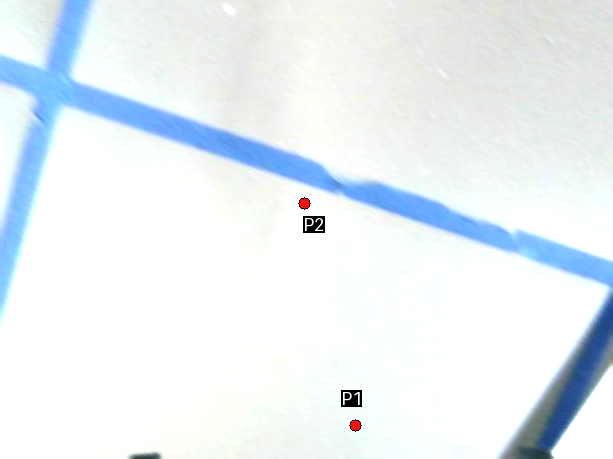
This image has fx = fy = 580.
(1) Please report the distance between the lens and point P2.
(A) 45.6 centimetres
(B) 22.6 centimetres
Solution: B
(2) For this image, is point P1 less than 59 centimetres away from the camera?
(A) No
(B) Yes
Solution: B
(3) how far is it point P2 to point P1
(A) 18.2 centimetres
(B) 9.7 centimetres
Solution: B
